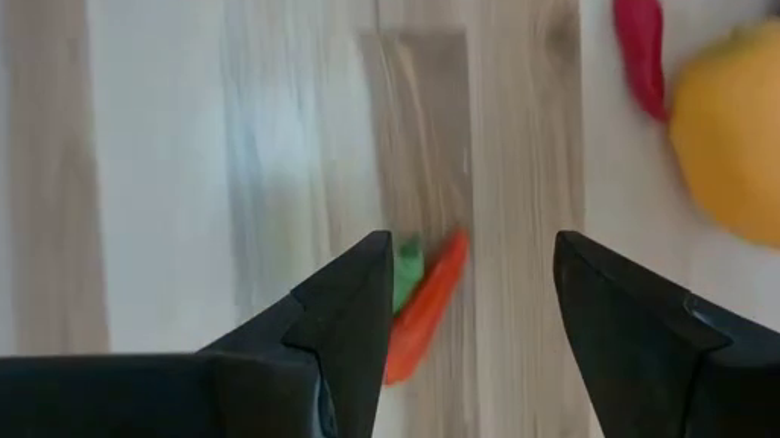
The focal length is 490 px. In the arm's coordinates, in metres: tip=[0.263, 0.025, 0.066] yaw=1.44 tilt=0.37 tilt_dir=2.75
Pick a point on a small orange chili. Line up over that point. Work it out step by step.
Small orange chili: at (428, 301)
Going straight down, the gripper lands at: (437, 224)
Error right in the image ≈ -0.005 m
Error up in the image ≈ -0.026 m
Image right, in the arm's axes = (cos(yaw), sin(yaw)) = (cos(1.44), sin(1.44)) = (0.130, 0.991)
Image up, in the arm's axes = (-sin(yaw), cos(yaw)) = (-0.991, 0.130)
Move = error right · image right + error up · image up = -0.005 · (0.130, 0.991) + (-0.026) · (-0.991, 0.130) = (0.025, -0.008) m
Goal = tip + move = (0.263, 0.025) + (0.025, -0.008) = (0.288, 0.017) m
Distance to move = √(0.025² + (-0.008)²) = 0.026 m
Lined up to begin with (within 0.02 m)? 0.026 ≥ 0.02, so no
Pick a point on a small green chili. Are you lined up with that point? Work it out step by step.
Small green chili: at (406, 274)
Going straight down, the gripper lands at: (437, 224)
Error right in the image ≈ -0.012 m
Error up in the image ≈ -0.016 m
Image right, in the arm's axes = (cos(yaw), sin(yaw)) = (cos(1.44), sin(1.44)) = (0.130, 0.991)
Image up, in the arm's axes = (-sin(yaw), cos(yaw)) = (-0.991, 0.130)
Move = error right · image right + error up · image up = -0.012 · (0.130, 0.991) + (-0.016) · (-0.991, 0.130) = (0.014, -0.014) m
Goal = tip + move = (0.263, 0.025) + (0.014, -0.014) = (0.277, 0.011) m
Distance to move = √(0.014² + (-0.014)²) = 0.01980 m
Lined up (within 0.02 m)? 0.01980 < 0.02, so yes
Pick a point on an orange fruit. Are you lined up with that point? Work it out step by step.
Orange fruit: at (777, 137)
Going straight down, the gripper lands at: (437, 224)
Error right in the image ≈ 0.096 m
Error up in the image ≈ 0.030 m
Image right, in the arm's axes = (cos(yaw), sin(yaw)) = (cos(1.44), sin(1.44)) = (0.130, 0.991)
Image up, in the arm's axes = (-sin(yaw), cos(yaw)) = (-0.991, 0.130)
Move = error right · image right + error up · image up = 0.096 · (0.130, 0.991) + 0.030 · (-0.991, 0.130) = (-0.017, 0.099) m
Goal = tip + move = (0.263, 0.025) + (-0.017, 0.099) = (0.246, 0.124) m
Distance to move = √((-0.017)² + 0.099²) = 0.100 m
Lined up (within 0.02 m)? 0.100 ≥ 0.02, so no
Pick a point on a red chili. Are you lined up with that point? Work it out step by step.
Red chili: at (640, 43)
Going straight down, the gripper lands at: (437, 224)
Error right in the image ≈ 0.073 m
Error up in the image ≈ 0.066 m
Image right, in the arm's axes = (cos(yaw), sin(yaw)) = (cos(1.44), sin(1.44)) = (0.130, 0.991)
Image up, in the arm's axes = (-sin(yaw), cos(yaw)) = (-0.991, 0.130)
Move = error right · image right + error up · image up = 0.073 · (0.130, 0.991) + 0.066 · (-0.991, 0.130) = (-0.056, 0.081) m
Goal = tip + move = (0.263, 0.025) + (-0.056, 0.081) = (0.207, 0.106) m
Distance to move = √((-0.056)² + 0.081²) = 0.098 m
Lined up (within 0.02 m)? 0.098 ≥ 0.02, so no
